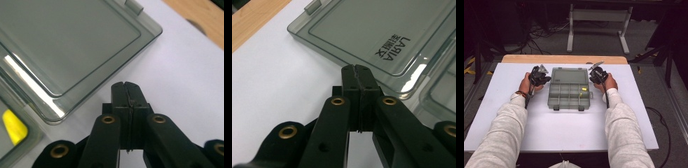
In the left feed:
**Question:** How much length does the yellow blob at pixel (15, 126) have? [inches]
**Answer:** Best guess, 0.9 in.

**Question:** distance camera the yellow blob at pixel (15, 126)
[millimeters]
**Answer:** 97 mm from the camera.

